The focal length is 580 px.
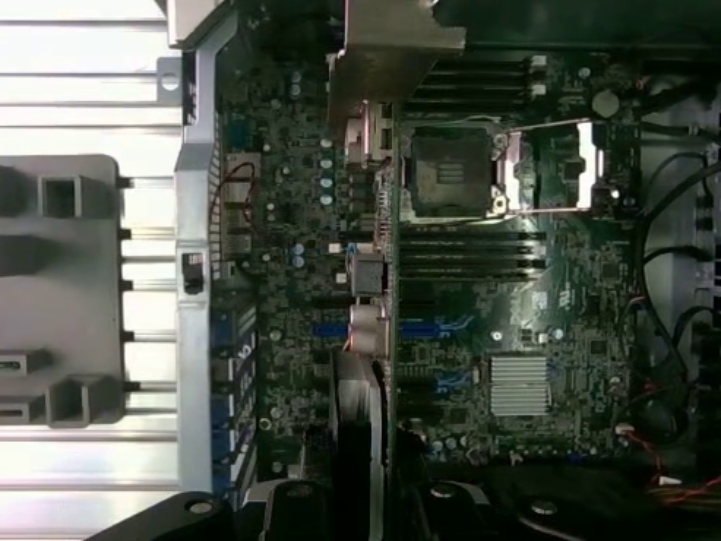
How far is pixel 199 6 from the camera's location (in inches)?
10.69

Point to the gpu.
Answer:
[366,354]

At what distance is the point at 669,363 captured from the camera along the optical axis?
1.439ft

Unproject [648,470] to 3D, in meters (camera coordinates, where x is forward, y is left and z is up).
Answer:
(0.418, -0.206, -0.143)

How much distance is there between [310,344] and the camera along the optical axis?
429 mm

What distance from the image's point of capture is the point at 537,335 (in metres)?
0.436

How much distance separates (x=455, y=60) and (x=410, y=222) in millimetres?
123

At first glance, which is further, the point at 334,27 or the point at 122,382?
the point at 122,382

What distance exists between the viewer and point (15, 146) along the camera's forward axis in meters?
0.430

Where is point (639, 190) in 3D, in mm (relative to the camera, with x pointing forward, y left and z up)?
(436, -207, 59)

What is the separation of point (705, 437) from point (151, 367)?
40.2cm

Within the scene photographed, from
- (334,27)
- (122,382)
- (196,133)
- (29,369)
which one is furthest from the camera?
(122,382)

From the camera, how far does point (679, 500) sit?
1.203 feet

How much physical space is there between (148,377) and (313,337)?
137 millimetres

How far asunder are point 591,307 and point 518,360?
6.7 centimetres

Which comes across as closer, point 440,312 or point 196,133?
point 196,133

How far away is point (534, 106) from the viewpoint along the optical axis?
1.403 ft

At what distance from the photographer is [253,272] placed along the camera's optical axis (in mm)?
422
